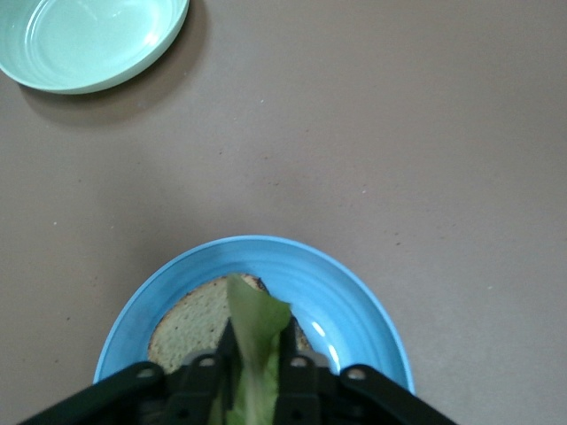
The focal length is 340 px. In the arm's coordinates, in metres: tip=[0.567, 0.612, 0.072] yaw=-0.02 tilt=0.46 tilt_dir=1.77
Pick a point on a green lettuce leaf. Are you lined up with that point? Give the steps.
Green lettuce leaf: pixel (256, 320)
Spot straight below the gripper: (263, 338)
Offset right in the picture ≈ 0.003 m
Offset up in the picture ≈ 0.007 m
Picture right, in the arm's axes = (cos(yaw), sin(yaw)) = (cos(-0.02), sin(-0.02)) = (1.000, -0.020)
Picture up, in the arm's axes = (-sin(yaw), cos(yaw)) = (0.020, 1.000)
Move = offset right · picture right + offset up · picture up = 0.003 · (1.000, -0.020) + 0.007 · (0.020, 1.000) = (0.003, 0.007) m
Goal = tip + move = (0.567, 0.612) + (0.003, 0.007) = (0.570, 0.619) m
Distance to move = √(0.003² + 0.007²) = 0.008 m
Lined up (within 0.02 m)? 0.008 < 0.02, so yes
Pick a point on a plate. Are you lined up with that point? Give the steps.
Plate: pixel (355, 292)
Spot straight below the gripper: (263, 338)
Offset right in the picture ≈ 0.050 m
Offset up in the picture ≈ 0.026 m
Picture right, in the arm's axes = (cos(yaw), sin(yaw)) = (cos(-0.02), sin(-0.02)) = (1.000, -0.020)
Picture up, in the arm's axes = (-sin(yaw), cos(yaw)) = (0.020, 1.000)
Move = offset right · picture right + offset up · picture up = 0.050 · (1.000, -0.020) + 0.026 · (0.020, 1.000) = (0.051, 0.025) m
Goal = tip + move = (0.567, 0.612) + (0.051, 0.025) = (0.618, 0.637) m
Distance to move = √(0.051² + 0.025²) = 0.057 m
Lined up (within 0.02 m)? 0.057 ≥ 0.02, so no
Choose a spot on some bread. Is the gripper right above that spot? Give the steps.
Bread: pixel (191, 323)
Spot straight below the gripper: (263, 338)
Offset right in the picture ≈ -0.057 m
Offset up in the picture ≈ 0.008 m
Picture right, in the arm's axes = (cos(yaw), sin(yaw)) = (cos(-0.02), sin(-0.02)) = (1.000, -0.020)
Picture up, in the arm's axes = (-sin(yaw), cos(yaw)) = (0.020, 1.000)
Move = offset right · picture right + offset up · picture up = -0.057 · (1.000, -0.020) + 0.008 · (0.020, 1.000) = (-0.057, 0.009) m
Goal = tip + move = (0.567, 0.612) + (-0.057, 0.009) = (0.510, 0.621) m
Distance to move = √((-0.057)² + 0.009²) = 0.058 m
Lined up (within 0.02 m)? 0.058 ≥ 0.02, so no
